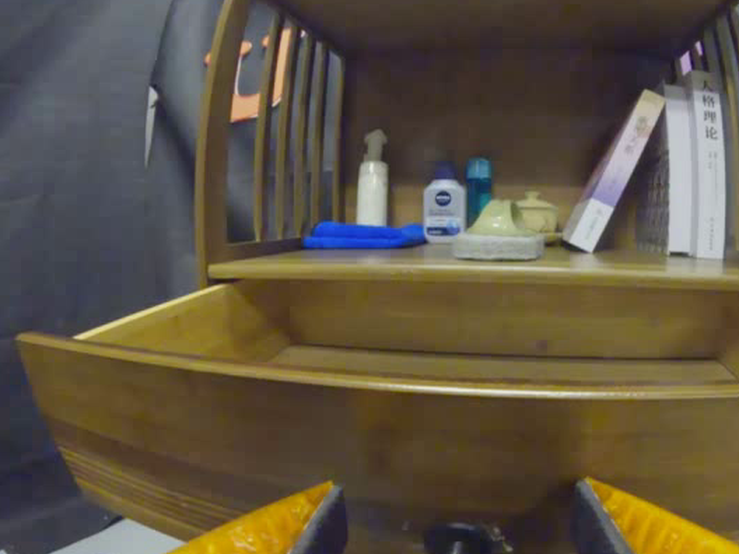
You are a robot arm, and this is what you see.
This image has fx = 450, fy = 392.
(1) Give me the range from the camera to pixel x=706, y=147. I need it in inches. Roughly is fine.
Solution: 15 inches
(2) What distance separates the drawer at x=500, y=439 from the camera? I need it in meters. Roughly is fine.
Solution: 0.13 meters
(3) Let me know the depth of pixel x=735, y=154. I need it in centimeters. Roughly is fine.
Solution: 36 centimeters
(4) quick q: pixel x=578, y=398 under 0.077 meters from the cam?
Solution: No
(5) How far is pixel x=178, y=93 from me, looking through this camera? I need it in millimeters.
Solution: 1112 millimeters
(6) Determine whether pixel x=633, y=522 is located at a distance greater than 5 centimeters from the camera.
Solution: Yes
